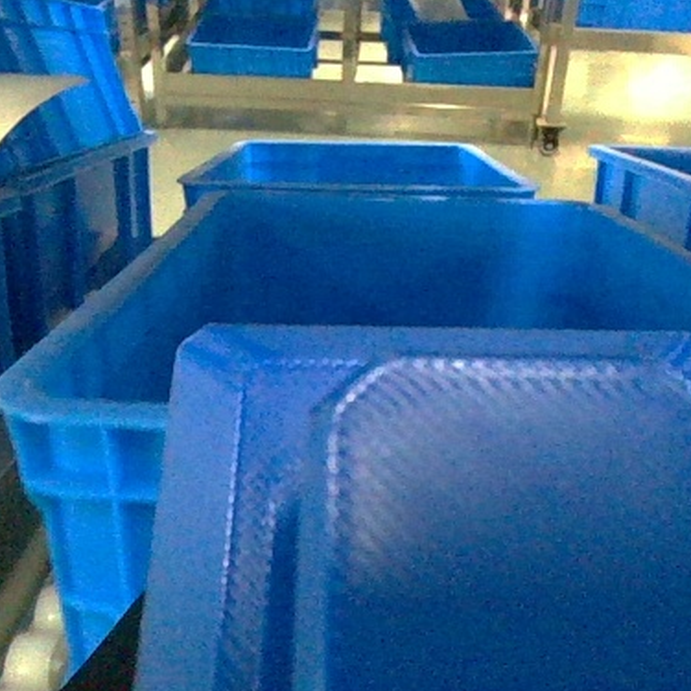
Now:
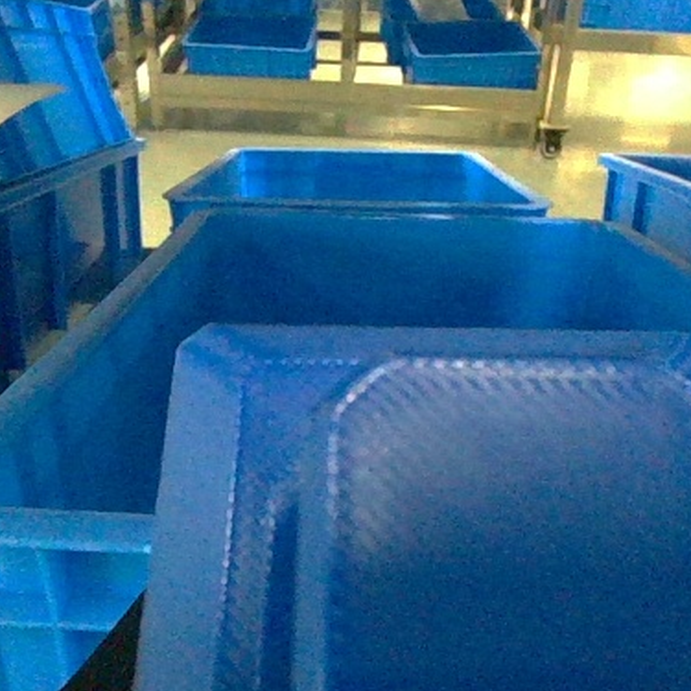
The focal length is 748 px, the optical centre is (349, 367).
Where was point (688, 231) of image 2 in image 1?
[670, 213]
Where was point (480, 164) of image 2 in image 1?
[474, 155]
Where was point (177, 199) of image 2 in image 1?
[191, 183]
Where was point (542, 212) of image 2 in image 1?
[530, 194]
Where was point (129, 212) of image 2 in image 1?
[141, 201]
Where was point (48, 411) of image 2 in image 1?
[95, 342]
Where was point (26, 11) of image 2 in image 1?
[46, 9]
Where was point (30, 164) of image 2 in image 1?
[52, 152]
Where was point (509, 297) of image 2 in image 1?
[500, 273]
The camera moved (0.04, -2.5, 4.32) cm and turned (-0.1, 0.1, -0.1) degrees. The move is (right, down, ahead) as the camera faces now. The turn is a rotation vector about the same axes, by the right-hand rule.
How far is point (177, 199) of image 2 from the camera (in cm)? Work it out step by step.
Match in image 1: (191, 183)
Lens distortion: small
Corrected for the turn = (191, 183) rotated by (0.1, -0.1, 0.1) degrees = (190, 181)
Disparity in y = 181 − 199 = -18 px
Pixels from centre = 181 − 367 = -186 px
Depth = (focal length × move down − pixels from centre × move ahead) / disparity = (748 × (-2.5) − (-186) × 4.32) / (-18) = (-1870 − (-803.52)) / (-18) = -1066.48 / (-18) = 59.2 cm
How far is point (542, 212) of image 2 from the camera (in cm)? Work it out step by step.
Match in image 1: (530, 194)
Lens distortion: small
Corrected for the turn = (530, 194) rotated by (0.1, -0.1, 0.1) degrees = (529, 193)
Disparity in y = 193 − 212 = -19 px
Pixels from centre = 193 − 367 = -174 px
Depth = (focal length × move down − pixels from centre × move ahead) / disparity = (748 × (-2.5) − (-174) × 4.32) / (-19) = (-1870 − (-751.68)) / (-19) = -1118.32 / (-19) = 58.9 cm
